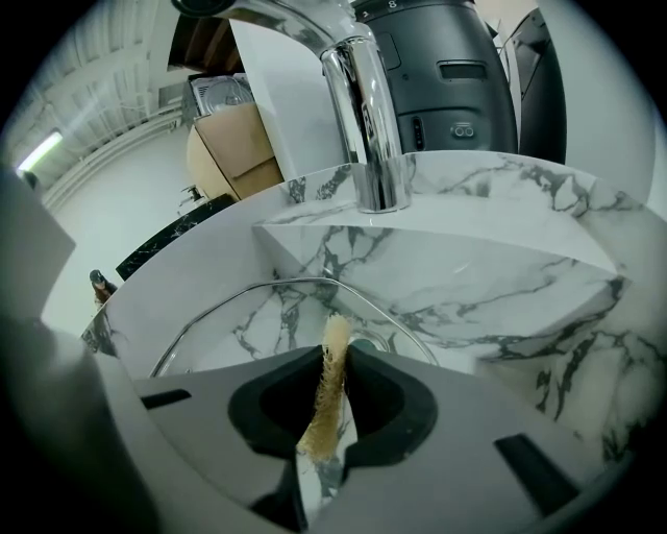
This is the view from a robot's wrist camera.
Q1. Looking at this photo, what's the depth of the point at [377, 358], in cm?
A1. 8.4 centimetres

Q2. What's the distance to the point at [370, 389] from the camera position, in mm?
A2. 76 millimetres

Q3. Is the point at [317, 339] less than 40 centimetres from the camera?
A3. yes

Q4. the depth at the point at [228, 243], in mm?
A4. 208 millimetres

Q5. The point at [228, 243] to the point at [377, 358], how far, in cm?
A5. 23.9 centimetres

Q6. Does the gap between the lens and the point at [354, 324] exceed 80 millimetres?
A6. yes

